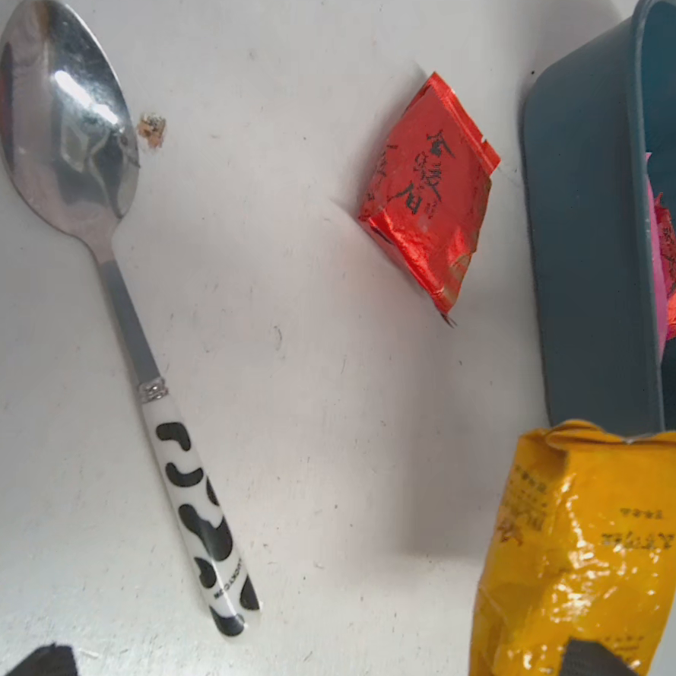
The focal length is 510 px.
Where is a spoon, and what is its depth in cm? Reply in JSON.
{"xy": [64, 124], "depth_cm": 12.9}
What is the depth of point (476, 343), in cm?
27.2
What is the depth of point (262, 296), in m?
0.19
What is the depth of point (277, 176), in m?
0.19
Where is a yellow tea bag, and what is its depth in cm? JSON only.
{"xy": [601, 495], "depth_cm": 16.3}
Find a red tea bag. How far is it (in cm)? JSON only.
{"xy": [424, 207], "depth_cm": 21.2}
